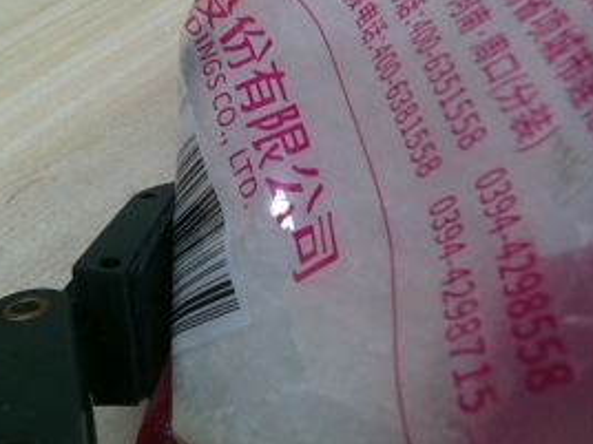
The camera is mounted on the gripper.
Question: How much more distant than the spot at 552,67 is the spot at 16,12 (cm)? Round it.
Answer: About 9 cm.

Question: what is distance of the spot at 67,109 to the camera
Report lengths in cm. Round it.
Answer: About 13 cm.

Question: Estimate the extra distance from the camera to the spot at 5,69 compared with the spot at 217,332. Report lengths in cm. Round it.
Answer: About 6 cm.

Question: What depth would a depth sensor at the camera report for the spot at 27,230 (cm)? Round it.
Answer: About 11 cm.

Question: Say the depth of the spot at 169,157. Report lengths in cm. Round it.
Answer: About 12 cm.

